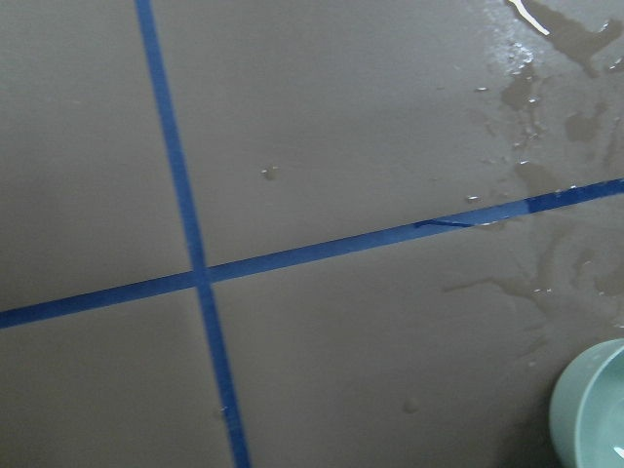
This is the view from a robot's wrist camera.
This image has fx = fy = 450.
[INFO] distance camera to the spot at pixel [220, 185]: 28.2cm
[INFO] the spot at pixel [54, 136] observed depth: 27.9cm
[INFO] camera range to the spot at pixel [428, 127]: 29.2cm
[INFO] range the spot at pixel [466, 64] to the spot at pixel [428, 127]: 5.0cm
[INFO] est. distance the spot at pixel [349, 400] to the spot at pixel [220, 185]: 15.4cm
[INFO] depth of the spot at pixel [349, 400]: 27.6cm
